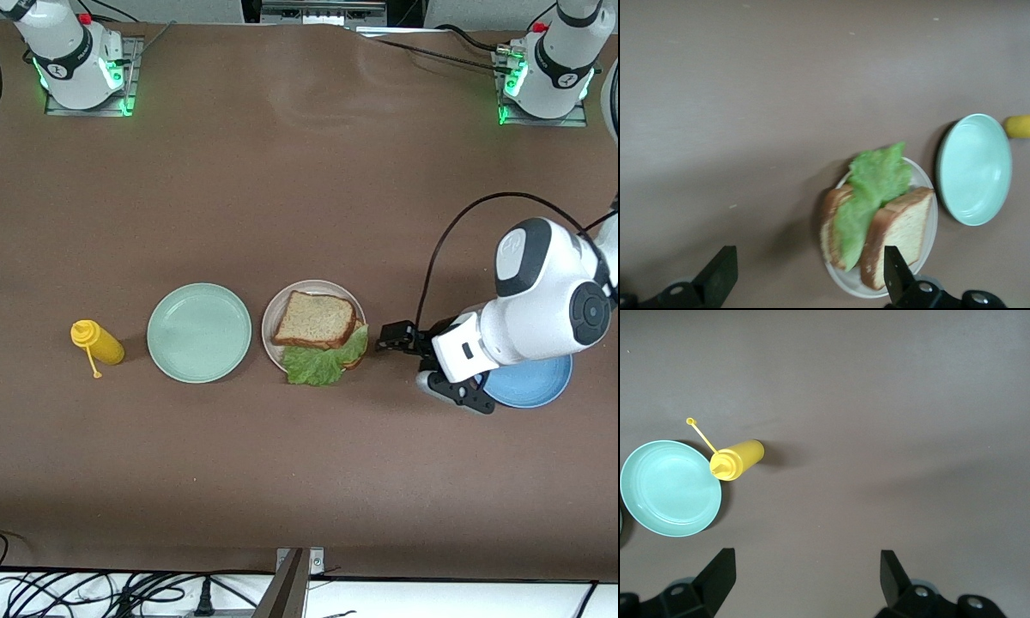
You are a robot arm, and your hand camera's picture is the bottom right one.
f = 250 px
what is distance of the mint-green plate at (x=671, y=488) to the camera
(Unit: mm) Roughly 503 millimetres.
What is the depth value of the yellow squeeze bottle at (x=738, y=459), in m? I'd say 0.364 metres.
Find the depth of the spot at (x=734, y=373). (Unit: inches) 18.3 inches or so.
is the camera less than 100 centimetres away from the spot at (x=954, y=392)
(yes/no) Yes.
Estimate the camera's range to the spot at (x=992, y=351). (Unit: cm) I'd say 45.6 centimetres.
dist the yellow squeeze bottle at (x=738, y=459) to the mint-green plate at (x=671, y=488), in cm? Close to 24.2 centimetres.
